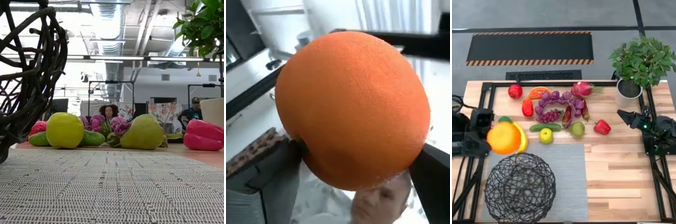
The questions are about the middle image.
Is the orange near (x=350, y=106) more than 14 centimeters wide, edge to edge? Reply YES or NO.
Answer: NO.
